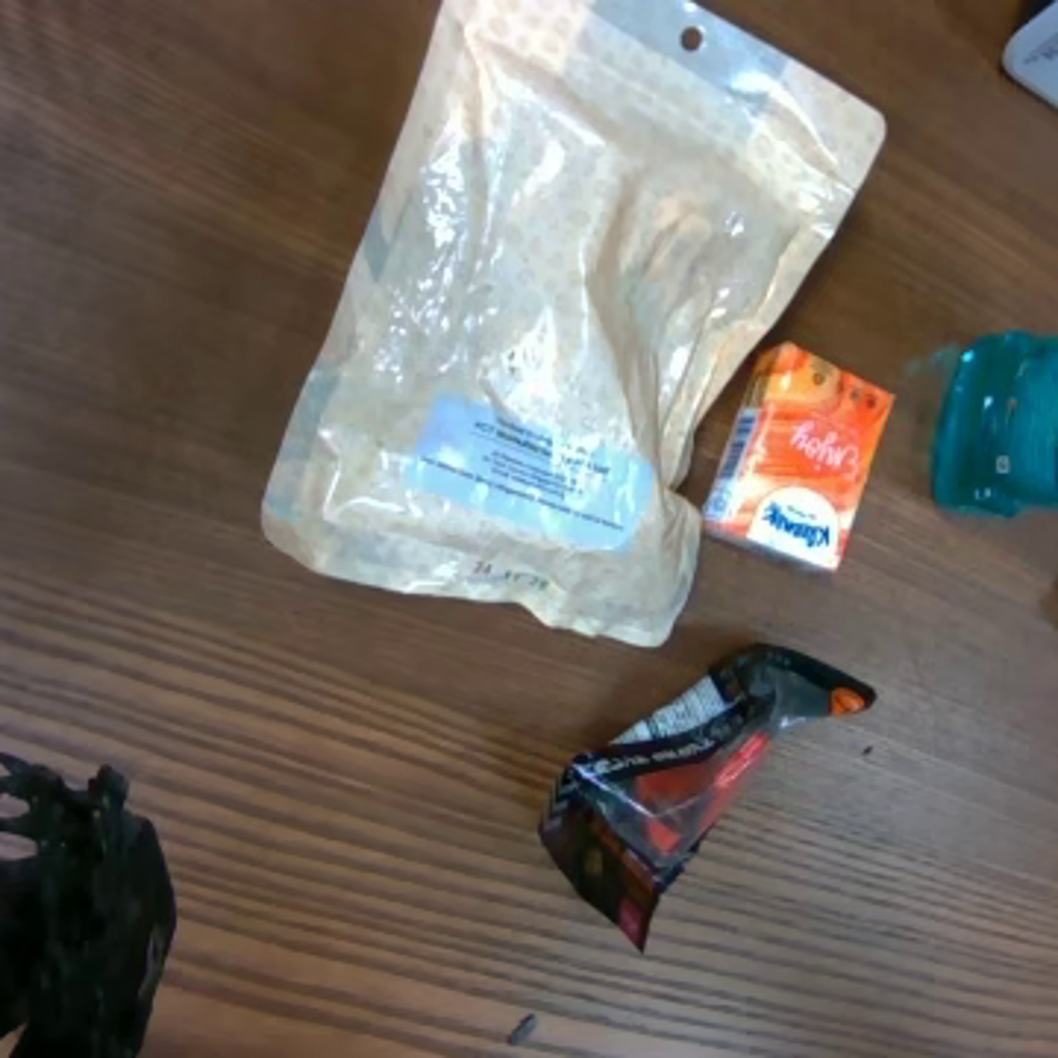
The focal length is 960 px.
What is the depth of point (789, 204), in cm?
34.8
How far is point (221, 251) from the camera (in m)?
0.302
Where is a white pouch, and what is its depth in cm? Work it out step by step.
Location: (630, 160)
Endpoints: (364, 236), (734, 371)
Span in pixels = sqrt((734 - 364)^2 + (371 - 236)^2) = 394 px
Actual span: about 13.4 cm
Depth = focal length * actual span / span in pixels = 960 * 13.4 / 394 = 32.6 cm
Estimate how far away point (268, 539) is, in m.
0.293
